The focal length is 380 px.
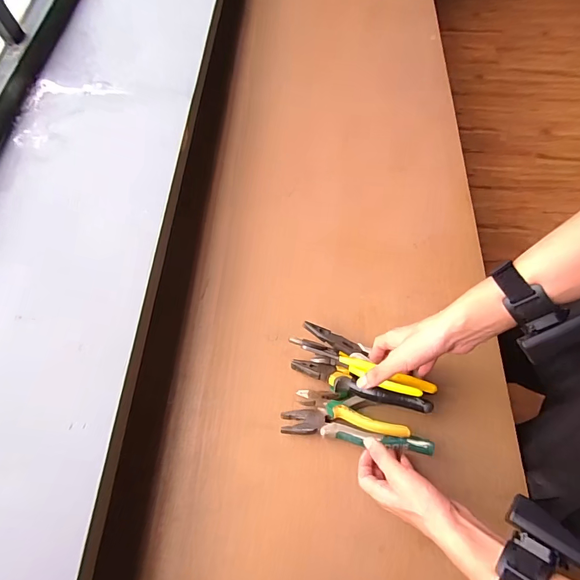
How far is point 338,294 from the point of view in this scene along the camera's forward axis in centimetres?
63.9

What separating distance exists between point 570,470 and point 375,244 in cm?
42.3

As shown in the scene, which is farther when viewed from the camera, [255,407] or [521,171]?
[521,171]

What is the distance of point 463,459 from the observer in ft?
1.717

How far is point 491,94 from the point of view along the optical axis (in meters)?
2.024

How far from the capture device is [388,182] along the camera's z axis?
76.5cm

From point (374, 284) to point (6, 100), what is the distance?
2.375 ft

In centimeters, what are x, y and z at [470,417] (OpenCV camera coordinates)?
(26.3, 18.5, 55.3)

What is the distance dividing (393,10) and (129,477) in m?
1.209

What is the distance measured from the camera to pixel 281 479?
1.694 ft

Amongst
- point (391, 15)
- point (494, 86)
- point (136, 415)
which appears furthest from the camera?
point (494, 86)

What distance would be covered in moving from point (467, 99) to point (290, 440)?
214.5 cm

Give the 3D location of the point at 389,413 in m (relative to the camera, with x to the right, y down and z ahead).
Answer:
(0.144, 0.179, 0.551)

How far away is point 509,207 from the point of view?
5.735 ft

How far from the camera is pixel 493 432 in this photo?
0.546 metres

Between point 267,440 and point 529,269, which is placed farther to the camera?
point 267,440

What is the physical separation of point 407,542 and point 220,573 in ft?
0.775

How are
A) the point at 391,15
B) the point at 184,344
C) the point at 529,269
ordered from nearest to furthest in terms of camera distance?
the point at 529,269, the point at 184,344, the point at 391,15

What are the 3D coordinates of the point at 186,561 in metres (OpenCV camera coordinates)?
(-0.129, 0.340, 0.477)

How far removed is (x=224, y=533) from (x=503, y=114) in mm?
2257

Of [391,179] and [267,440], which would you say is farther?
[391,179]

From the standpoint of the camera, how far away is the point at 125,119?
675 millimetres

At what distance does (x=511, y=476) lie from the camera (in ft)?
1.688
